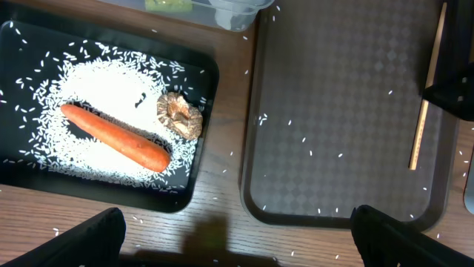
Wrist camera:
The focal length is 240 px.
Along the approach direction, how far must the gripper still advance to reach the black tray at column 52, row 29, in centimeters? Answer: 23.5
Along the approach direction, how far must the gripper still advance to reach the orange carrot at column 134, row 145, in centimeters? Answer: 17.0
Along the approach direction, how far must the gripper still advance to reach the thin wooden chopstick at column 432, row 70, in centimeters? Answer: 27.5
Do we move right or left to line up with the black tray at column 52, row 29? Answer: left
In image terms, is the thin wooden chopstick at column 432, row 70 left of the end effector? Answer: no
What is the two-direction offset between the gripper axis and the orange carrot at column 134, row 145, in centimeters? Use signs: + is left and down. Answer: 12.0, 6.1
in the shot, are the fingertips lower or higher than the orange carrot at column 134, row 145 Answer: lower
